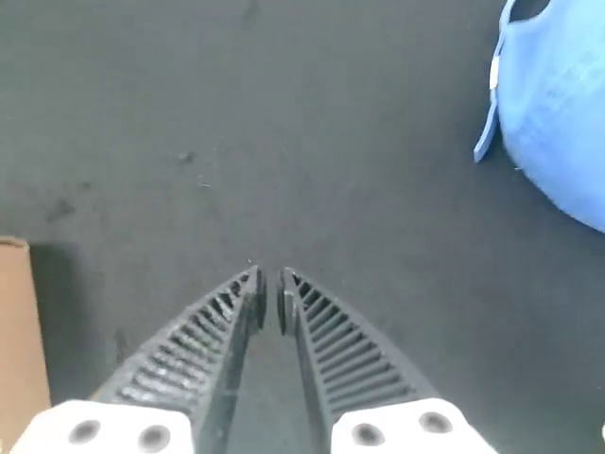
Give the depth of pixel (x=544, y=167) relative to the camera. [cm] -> 22.3cm
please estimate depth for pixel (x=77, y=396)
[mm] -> 267mm
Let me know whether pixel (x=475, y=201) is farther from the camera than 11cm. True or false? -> True
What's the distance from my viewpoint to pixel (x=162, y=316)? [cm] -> 27.0cm
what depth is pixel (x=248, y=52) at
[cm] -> 28.7cm
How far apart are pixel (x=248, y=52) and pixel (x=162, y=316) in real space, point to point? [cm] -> 18.1cm
